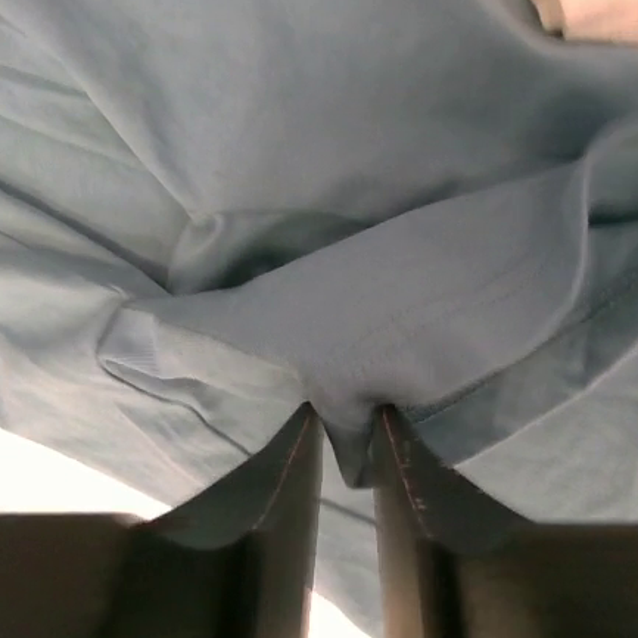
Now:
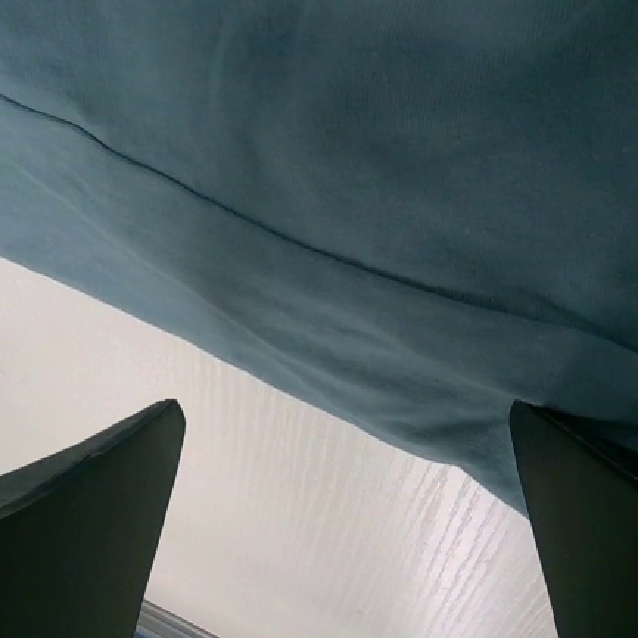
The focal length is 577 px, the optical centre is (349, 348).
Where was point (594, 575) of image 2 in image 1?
on the gripper
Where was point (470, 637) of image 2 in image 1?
out of view
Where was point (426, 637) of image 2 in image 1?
out of view
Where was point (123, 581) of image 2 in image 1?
on the gripper
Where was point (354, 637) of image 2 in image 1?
out of view
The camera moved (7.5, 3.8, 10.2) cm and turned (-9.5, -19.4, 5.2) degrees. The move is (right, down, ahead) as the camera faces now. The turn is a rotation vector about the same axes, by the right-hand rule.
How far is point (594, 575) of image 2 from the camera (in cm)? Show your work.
Match in image 1: it moves with the camera, so can't triangulate
Depth ≈ 10.2 cm
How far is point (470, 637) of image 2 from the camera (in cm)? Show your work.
Match in image 1: out of view, so can't triangulate
Depth ≈ 24.7 cm
